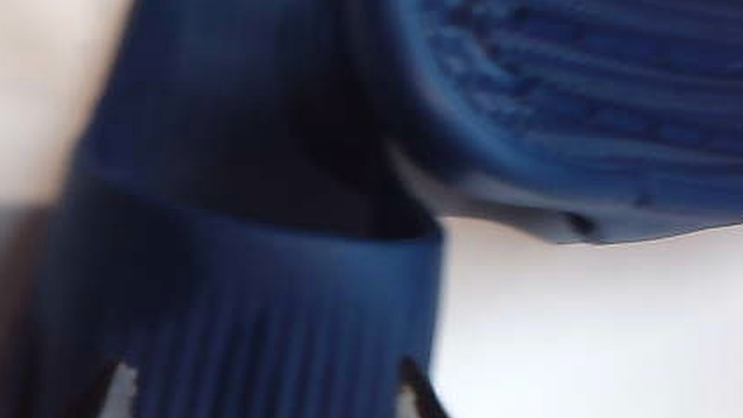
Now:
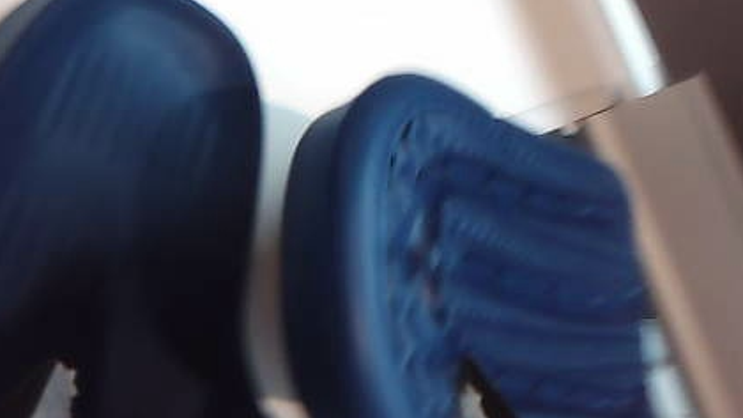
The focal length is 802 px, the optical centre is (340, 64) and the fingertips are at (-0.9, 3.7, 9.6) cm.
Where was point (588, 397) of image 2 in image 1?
[739, 144]
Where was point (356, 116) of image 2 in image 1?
out of view
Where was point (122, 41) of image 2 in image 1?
out of view
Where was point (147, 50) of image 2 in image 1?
out of view
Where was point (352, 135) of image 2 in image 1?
out of view
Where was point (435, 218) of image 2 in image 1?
out of view
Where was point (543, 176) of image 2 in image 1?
out of view
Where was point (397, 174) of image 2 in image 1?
out of view
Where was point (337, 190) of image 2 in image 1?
out of view
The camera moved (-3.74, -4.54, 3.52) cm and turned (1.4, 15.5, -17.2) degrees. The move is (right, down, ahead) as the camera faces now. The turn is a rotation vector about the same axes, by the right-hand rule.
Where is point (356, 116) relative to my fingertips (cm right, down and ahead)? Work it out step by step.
In image 1: out of view, so can't triangulate
Depth by eye ~ 16.8 cm
Right of the camera = (x - centre x) * depth / focal length = (356 - 340) * 16.8 / 802 = 0.3 cm
Down from the camera = (y - centre y) * depth / focal length = (116 - 64) * 16.8 / 802 = 1.1 cm
From the fingertips = (right, down, depth) - fingertips = (0.3, 1.1, 16.8) - (-0.9, 3.7, 9.6) = (1.2, -2.6, 7.2) cm
Between the fingers? no
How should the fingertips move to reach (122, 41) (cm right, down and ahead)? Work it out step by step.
In image 1: out of view, so can't triangulate
Depth by eye ~ 23.5 cm
Right of the camera = (x - centre x) * depth / focal length = (122 - 340) * 23.5 / 802 = -6.4 cm
Down from the camera = (y - centre y) * depth / focal length = (41 - 64) * 23.5 / 802 = -0.7 cm
From the fingertips = (right, down, depth) - fingertips = (-6.4, -0.7, 23.5) - (-0.9, 3.7, 9.6) = (-5.5, -4.4, 13.9) cm
Between the fingers? no
